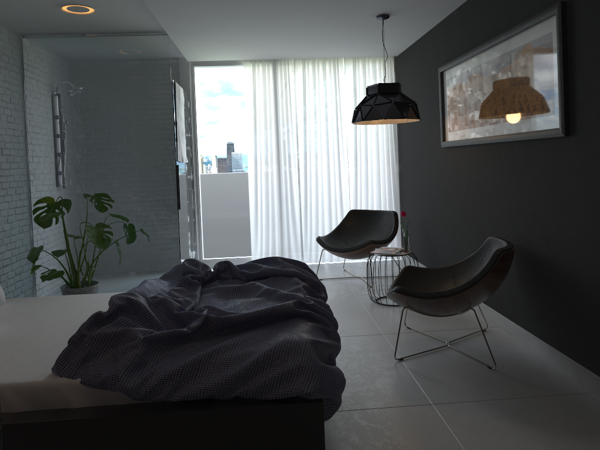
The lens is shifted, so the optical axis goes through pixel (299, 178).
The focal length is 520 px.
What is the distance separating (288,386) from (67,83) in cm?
407

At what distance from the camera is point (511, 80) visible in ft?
11.2

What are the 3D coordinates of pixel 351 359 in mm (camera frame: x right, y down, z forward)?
(322, 1135, 3252)

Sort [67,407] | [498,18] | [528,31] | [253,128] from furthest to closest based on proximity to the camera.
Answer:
[253,128], [498,18], [528,31], [67,407]

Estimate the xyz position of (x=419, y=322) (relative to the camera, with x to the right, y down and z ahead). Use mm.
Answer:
(909, 1091, 3927)

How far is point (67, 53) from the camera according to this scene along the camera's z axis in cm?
495

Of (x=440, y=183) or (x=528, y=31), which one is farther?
(x=440, y=183)

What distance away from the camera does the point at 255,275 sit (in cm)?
305

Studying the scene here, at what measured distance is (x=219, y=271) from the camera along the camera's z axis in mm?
3200

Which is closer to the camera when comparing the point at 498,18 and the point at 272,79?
the point at 498,18

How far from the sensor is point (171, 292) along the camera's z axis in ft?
9.47

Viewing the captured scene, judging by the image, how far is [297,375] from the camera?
200 centimetres

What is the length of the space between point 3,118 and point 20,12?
956 millimetres

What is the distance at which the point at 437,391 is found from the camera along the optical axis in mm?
2766

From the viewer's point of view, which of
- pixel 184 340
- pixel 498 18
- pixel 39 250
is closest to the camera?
pixel 184 340

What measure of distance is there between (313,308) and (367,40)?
11.7 feet

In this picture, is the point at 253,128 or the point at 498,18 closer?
the point at 498,18

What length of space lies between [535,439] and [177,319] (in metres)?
1.68

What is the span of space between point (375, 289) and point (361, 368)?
6.27 ft

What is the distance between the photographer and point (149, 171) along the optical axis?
198 inches

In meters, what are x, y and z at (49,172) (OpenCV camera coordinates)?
(-2.41, -0.06, 4.97)

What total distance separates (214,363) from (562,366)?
207 cm

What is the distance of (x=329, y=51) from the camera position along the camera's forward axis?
19.0 ft
